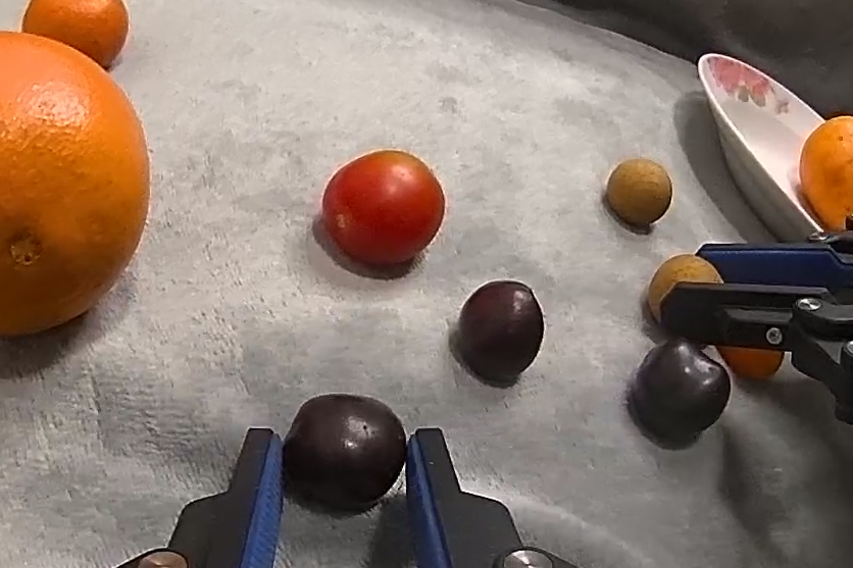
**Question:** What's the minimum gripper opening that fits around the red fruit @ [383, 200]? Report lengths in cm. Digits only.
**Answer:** 3.2

